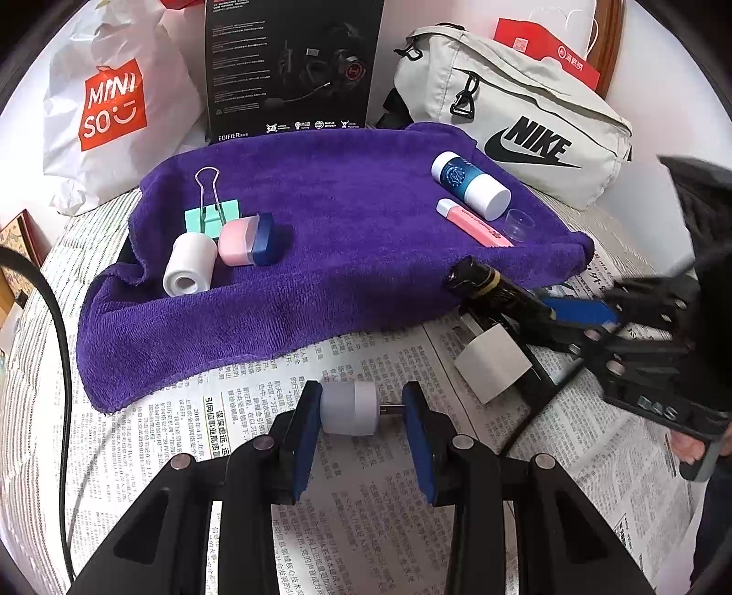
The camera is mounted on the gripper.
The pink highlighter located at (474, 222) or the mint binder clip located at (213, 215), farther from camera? the pink highlighter
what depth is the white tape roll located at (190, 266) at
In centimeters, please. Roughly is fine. 13 centimeters
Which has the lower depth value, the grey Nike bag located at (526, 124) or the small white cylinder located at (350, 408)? the small white cylinder
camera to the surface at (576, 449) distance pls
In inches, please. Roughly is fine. 4 inches
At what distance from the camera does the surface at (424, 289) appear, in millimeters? 139 millimeters
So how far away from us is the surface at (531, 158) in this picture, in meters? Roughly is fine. 0.27 meters
